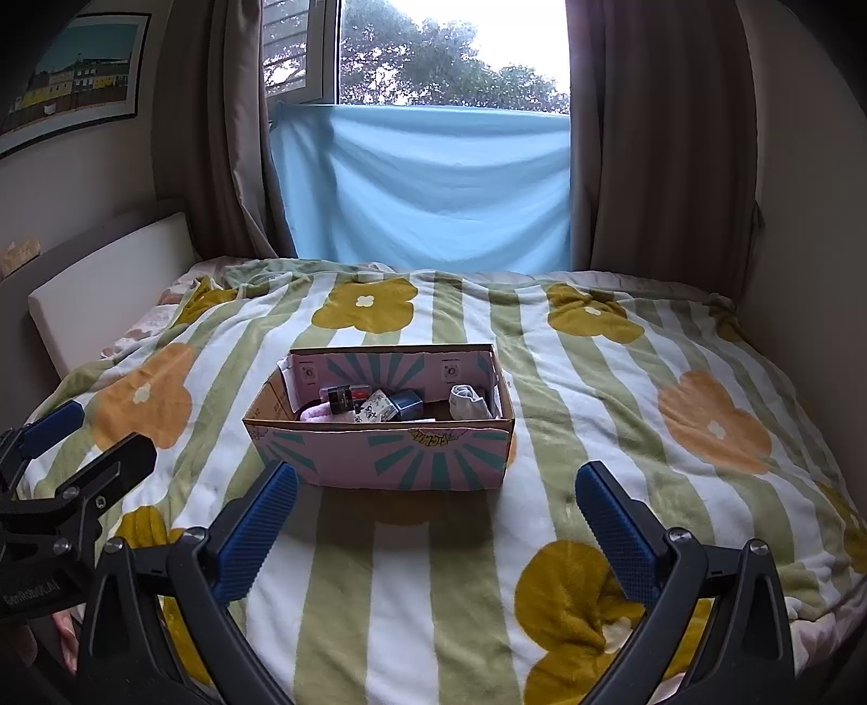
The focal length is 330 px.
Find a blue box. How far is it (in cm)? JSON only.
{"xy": [408, 404], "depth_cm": 47.8}
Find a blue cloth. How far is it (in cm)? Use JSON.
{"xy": [423, 185], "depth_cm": 105.4}
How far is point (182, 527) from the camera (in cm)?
31.5
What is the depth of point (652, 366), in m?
0.563
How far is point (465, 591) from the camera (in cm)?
29.3
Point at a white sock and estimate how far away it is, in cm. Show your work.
Position in the image: (469, 402)
Edge pixels: (448, 403), (485, 402)
Size in the image = √((485 - 448)² + (403 - 402)²) = 37 px
Real size ≈ 5.2 cm
Depth = focal length · real size / size in the image = 330 · 5.2 / 37 = 46.4 cm
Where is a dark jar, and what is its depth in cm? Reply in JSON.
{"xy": [342, 399], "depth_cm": 43.9}
